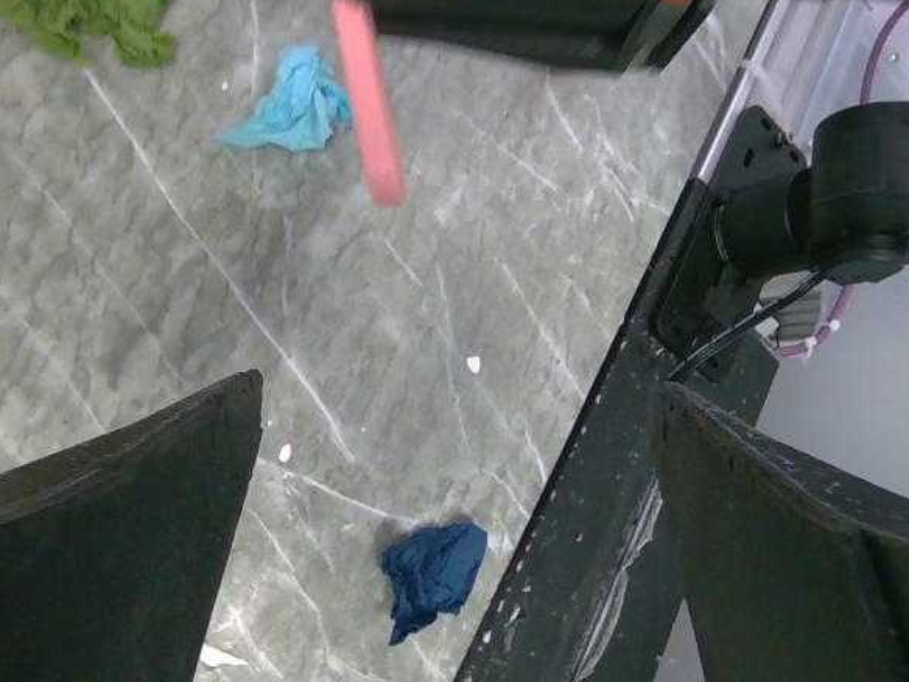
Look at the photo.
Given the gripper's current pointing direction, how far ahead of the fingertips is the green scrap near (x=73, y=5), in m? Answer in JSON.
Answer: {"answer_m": 0.19}
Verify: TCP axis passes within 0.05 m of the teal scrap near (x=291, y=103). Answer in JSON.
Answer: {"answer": false}
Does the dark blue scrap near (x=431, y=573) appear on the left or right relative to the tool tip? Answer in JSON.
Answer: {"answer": "left"}
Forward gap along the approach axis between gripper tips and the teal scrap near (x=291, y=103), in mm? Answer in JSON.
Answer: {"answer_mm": 182}
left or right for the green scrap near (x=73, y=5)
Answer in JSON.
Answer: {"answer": "left"}
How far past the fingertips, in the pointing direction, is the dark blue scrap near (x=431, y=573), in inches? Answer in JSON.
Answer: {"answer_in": 1}
